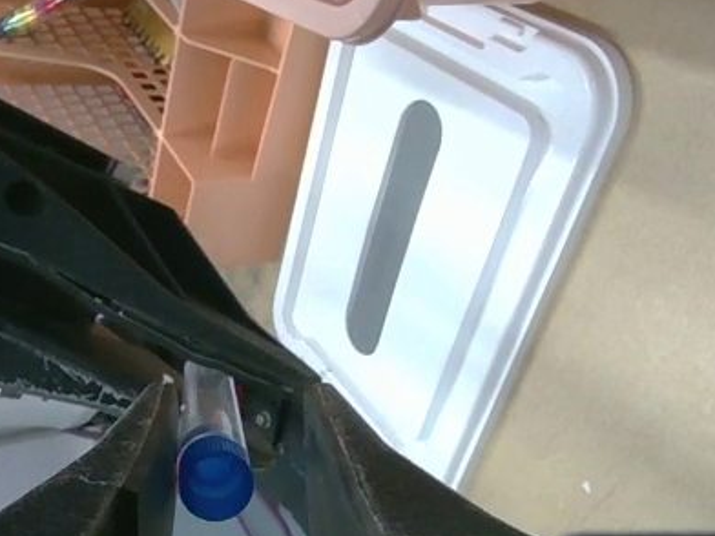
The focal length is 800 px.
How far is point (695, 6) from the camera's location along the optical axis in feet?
1.123

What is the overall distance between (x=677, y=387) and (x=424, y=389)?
0.155m

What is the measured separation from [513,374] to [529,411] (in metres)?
0.021

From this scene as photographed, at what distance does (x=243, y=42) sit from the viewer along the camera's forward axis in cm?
53.4

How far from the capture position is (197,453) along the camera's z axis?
12.9 cm

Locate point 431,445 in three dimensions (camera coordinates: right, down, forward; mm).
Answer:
(43, 108, 483)

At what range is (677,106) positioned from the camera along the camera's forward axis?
353 millimetres

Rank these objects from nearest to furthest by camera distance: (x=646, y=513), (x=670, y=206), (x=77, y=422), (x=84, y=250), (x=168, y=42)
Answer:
1. (x=84, y=250)
2. (x=670, y=206)
3. (x=646, y=513)
4. (x=77, y=422)
5. (x=168, y=42)

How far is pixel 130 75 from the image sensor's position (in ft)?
2.120

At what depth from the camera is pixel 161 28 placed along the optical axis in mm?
666

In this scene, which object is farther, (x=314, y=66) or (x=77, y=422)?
(x=77, y=422)

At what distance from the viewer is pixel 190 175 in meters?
0.543

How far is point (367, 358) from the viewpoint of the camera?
52.2 cm

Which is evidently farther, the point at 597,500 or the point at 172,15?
the point at 172,15

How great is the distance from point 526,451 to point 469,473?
49mm

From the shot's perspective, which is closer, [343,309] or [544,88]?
[544,88]

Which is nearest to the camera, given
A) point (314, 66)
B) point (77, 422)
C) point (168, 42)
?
point (314, 66)

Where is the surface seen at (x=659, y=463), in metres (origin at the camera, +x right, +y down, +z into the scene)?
(0.136, 0.090, 0.377)

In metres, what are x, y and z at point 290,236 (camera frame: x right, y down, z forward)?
(-0.050, -0.023, 0.578)

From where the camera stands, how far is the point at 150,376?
187 millimetres

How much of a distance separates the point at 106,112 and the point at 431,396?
0.408m

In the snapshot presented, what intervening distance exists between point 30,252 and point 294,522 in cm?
51.7

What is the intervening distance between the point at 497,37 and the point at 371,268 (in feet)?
0.540
